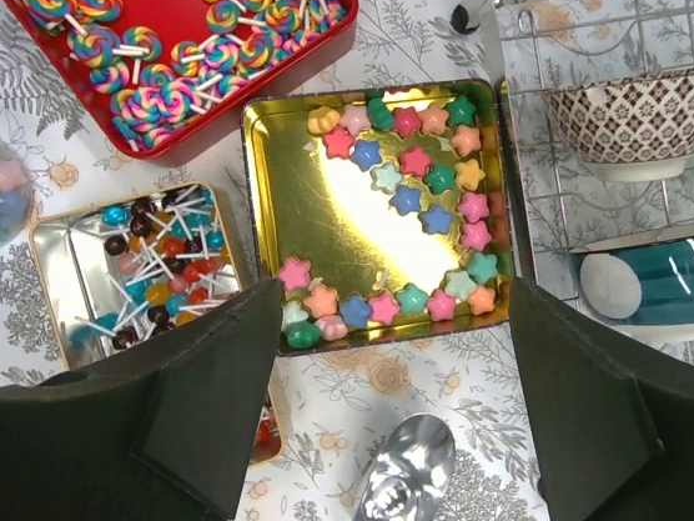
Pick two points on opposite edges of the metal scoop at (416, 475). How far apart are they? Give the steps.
Real size ≈ 5.5 cm
Edges: (373, 460), (447, 486)
Size in pixels = √((447 - 373)² + (486 - 460)²) = 78 px
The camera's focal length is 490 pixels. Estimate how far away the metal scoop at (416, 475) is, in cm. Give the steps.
Depth = focal length × real size / size in pixels = 490 × 5.5 / 78 = 34.6 cm
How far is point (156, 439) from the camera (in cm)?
7.3
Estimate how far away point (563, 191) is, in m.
0.396
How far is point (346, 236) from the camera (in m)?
0.367
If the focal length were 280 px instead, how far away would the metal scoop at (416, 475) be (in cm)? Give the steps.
Depth = focal length × real size / size in pixels = 280 × 5.5 / 78 = 19.7 cm
